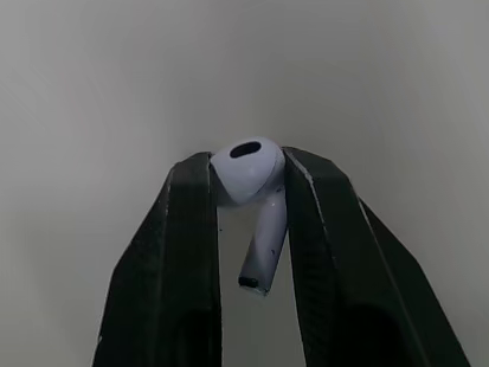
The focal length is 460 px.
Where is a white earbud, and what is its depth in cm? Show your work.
Location: (249, 167)
Edges: (244, 140), (270, 287)
Span in pixels = sqrt((270 - 244)^2 + (287 - 140)^2) = 149 px
True span: about 2.8 cm
Depth = focal length * true span / span in pixels = 460 * 2.8 / 149 = 8.6 cm
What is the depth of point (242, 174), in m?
0.089
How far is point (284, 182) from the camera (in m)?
0.090
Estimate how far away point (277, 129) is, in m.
0.104
